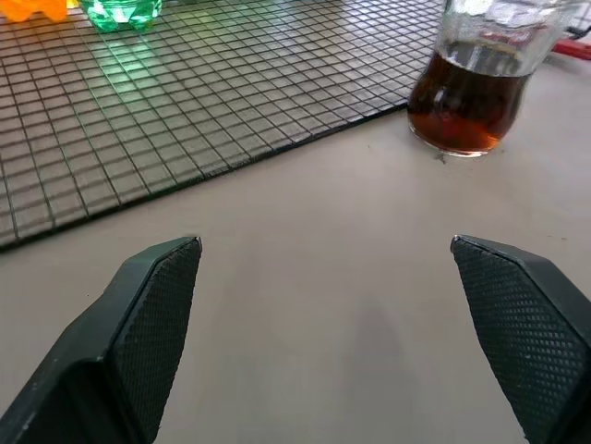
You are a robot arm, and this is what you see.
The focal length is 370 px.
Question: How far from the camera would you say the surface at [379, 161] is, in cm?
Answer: It's roughly 18.1 centimetres from the lens.

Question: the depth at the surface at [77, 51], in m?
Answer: Around 0.230 metres.

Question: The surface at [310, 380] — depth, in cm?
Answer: About 10.6 centimetres from the camera.

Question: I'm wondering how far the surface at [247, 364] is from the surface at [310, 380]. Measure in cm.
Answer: Estimated: 1.9 centimetres.

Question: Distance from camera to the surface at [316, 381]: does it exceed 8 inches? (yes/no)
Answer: No.

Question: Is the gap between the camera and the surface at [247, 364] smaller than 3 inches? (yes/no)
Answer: No.

